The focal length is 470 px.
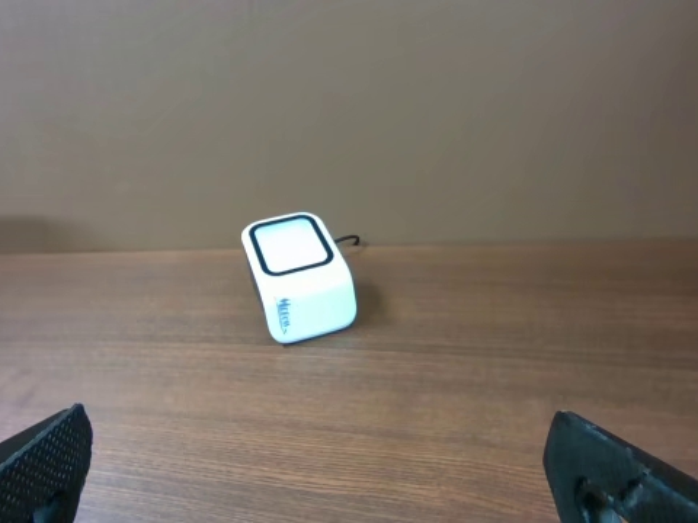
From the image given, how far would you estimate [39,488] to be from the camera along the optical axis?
75mm

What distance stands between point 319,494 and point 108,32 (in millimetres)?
577

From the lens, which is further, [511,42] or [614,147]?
[614,147]

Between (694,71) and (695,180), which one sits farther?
(695,180)

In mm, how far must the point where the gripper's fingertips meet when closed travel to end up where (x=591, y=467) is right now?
49

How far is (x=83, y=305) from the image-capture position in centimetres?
55.5

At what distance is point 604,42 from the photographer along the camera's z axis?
49.6 centimetres

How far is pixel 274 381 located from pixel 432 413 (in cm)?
13.5

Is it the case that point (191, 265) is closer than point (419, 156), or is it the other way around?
point (419, 156)

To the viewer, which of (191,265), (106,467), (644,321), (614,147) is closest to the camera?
(106,467)

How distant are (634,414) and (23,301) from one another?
669mm

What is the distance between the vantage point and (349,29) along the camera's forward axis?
20.56 inches

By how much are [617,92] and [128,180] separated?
0.617 metres

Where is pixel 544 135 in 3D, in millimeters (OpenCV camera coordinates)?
(220, -142, 546)

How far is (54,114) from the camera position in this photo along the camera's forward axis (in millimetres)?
621

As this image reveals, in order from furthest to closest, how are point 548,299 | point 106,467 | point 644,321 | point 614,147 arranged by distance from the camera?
point 614,147 → point 548,299 → point 644,321 → point 106,467

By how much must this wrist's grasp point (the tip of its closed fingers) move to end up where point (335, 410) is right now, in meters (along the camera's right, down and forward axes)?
(-0.005, 0.080, 0.268)

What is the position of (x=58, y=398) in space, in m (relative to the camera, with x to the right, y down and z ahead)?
(-0.258, 0.123, 0.401)

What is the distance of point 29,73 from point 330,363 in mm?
567

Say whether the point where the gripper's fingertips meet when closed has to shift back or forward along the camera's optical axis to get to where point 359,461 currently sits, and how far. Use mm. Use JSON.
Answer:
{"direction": "forward", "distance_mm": 224}

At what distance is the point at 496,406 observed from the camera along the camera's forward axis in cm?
35.5

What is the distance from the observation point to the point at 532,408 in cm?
35.0

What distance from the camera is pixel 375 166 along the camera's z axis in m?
0.590

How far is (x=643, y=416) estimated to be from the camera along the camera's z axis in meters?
0.336

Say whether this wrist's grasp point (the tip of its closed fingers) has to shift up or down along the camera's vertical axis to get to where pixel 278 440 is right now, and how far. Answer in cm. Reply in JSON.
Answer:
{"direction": "down", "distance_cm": 9.6}

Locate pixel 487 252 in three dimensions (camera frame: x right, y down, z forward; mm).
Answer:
(168, -12, 587)

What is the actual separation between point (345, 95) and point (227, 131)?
0.524ft
